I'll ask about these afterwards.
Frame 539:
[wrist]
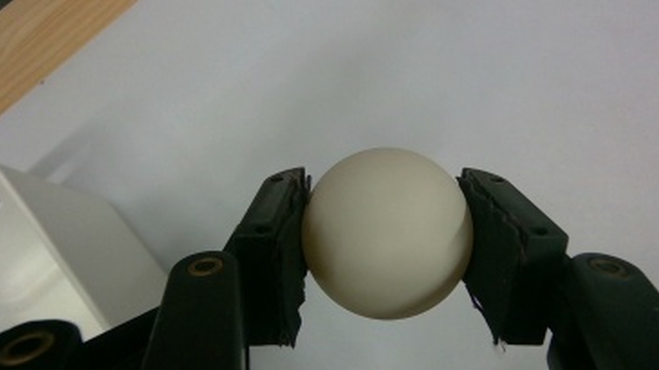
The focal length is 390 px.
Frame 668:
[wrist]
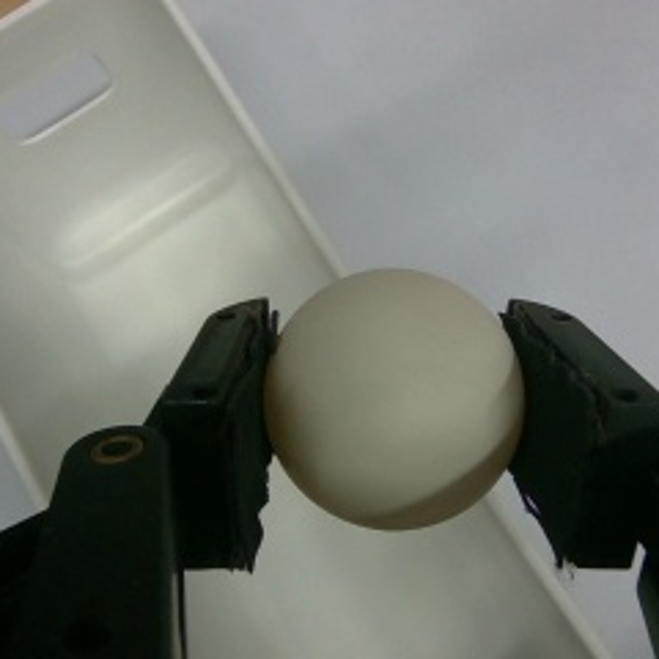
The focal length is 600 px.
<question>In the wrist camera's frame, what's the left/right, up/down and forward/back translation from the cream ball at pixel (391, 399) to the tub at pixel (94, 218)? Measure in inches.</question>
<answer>Left: 4.3 in; up: 2.3 in; forward: 6.5 in</answer>
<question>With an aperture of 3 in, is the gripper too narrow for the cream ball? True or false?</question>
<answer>False</answer>
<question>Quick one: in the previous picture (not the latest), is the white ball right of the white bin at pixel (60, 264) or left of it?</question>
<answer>Right</answer>
